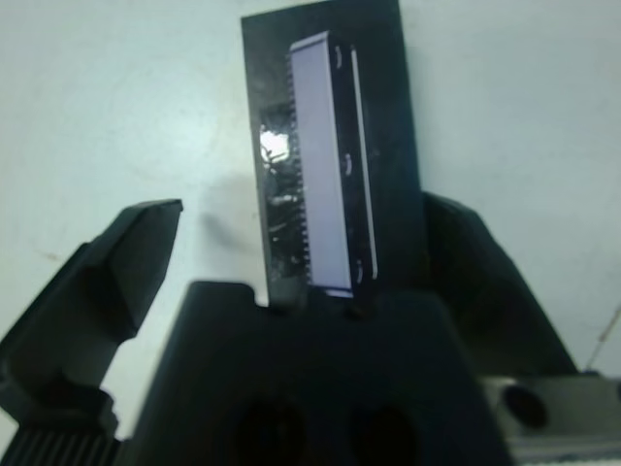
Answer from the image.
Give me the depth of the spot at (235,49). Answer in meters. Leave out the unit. 0.119
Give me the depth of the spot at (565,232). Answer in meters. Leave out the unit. 0.106
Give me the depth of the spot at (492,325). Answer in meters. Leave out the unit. 0.070
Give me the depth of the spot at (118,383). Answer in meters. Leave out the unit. 0.133
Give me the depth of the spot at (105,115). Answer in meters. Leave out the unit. 0.128
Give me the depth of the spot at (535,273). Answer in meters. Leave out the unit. 0.108
